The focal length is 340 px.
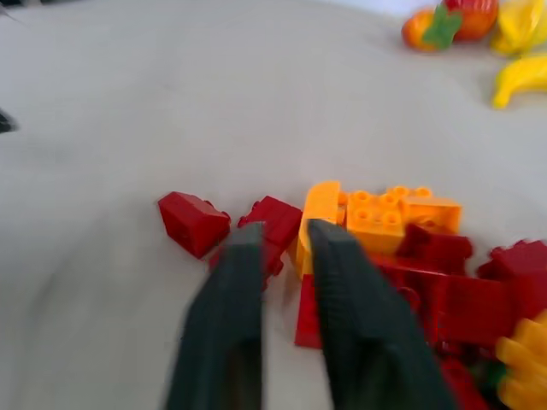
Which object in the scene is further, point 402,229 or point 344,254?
point 402,229

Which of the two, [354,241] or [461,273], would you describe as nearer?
[354,241]

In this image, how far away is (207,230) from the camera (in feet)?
0.601

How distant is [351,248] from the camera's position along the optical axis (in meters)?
0.076

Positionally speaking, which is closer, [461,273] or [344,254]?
[344,254]

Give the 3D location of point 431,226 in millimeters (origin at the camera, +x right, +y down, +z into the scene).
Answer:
(94, 13, 194)

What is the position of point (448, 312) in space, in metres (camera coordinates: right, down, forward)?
(0.078, 0.047, 0.144)

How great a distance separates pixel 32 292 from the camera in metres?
0.177

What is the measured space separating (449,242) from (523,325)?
4.9 centimetres

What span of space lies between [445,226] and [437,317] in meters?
0.068

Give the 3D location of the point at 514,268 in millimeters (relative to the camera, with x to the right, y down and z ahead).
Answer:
(116, 30, 156)

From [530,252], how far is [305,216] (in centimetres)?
11.4

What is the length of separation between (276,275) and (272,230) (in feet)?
0.084

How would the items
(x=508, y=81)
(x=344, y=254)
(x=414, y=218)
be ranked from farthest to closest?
(x=508, y=81)
(x=414, y=218)
(x=344, y=254)

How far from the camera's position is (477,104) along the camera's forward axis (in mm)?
341

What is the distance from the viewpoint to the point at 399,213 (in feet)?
0.622

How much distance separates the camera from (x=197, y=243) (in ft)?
0.598

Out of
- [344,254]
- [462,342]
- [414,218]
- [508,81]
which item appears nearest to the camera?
[344,254]

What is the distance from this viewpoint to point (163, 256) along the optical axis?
19.4 cm

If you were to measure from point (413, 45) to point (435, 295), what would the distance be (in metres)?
0.425

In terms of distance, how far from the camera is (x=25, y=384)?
144mm

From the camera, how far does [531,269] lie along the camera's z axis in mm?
153

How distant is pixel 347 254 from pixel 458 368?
4.08 inches
